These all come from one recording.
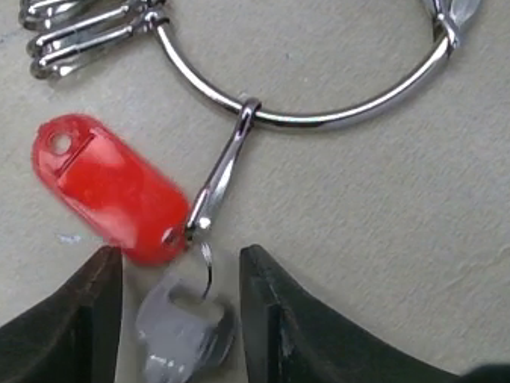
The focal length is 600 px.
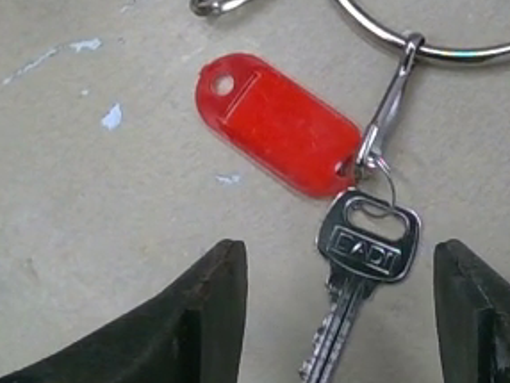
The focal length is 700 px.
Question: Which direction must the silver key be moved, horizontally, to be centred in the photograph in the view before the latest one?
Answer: right

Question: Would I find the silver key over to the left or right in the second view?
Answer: right

